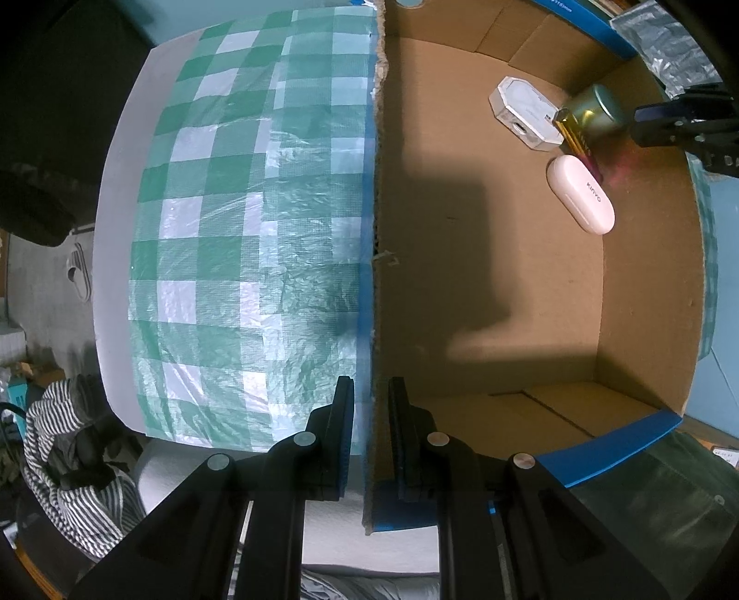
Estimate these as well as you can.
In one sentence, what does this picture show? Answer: It shows a view past black gripper jaws of an open cardboard box holding a few small objects, next to a surface with a green and white checked covering.
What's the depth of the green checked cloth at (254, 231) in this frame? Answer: approx. 16.4 cm
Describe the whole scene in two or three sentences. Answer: Black gripper jaws reach in over an open cardboard box with a few small items in one corner, including a pale pink rounded case and a white box-like object. Beside the box is a white surface partly covered with a shiny green and white checked sheet. Striped fabric and a slipper can be seen around the edges, and another dark gripper-like device reaches in from the right.
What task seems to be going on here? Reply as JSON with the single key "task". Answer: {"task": "handling small items in an open cardboard box with grippers"}
